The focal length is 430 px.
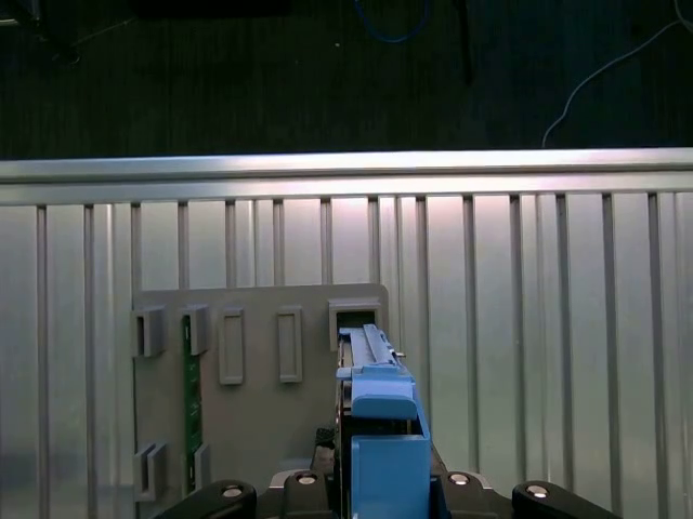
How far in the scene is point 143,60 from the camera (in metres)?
1.167

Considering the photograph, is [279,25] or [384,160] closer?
[384,160]

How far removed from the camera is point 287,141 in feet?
3.817

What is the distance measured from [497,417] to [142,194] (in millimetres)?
349

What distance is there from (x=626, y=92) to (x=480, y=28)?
1.466ft

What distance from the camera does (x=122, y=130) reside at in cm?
116.2

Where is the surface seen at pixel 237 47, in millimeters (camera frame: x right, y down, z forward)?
(-301, -600, 1170)

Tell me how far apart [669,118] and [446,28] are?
2.212ft

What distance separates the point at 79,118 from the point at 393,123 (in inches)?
33.89

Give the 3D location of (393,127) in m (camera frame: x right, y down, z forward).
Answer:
(0.127, -0.377, 1.168)

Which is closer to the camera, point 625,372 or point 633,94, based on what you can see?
point 625,372

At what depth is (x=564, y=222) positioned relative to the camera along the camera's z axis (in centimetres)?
36.1

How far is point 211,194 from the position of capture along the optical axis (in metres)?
0.353

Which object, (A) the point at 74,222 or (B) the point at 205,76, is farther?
(B) the point at 205,76

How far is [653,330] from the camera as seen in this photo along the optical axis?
14.12 inches

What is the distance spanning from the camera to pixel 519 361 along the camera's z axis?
0.357 meters

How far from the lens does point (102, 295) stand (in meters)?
0.350
